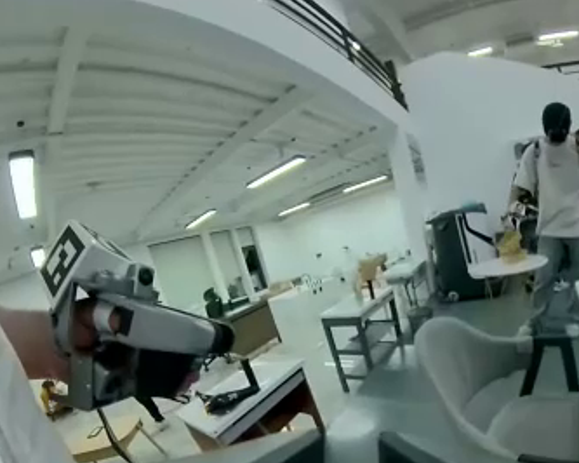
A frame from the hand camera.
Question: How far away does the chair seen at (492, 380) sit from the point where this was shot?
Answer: about 53 cm

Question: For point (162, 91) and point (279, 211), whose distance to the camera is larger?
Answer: point (279, 211)

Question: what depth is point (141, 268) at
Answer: about 25 cm

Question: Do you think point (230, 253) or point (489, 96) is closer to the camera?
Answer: point (489, 96)

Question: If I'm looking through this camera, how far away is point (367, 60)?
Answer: about 359 cm

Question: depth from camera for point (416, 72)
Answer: about 392 cm

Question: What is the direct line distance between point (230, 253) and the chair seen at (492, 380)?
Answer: about 583 cm

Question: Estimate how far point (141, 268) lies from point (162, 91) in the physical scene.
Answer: about 245 cm

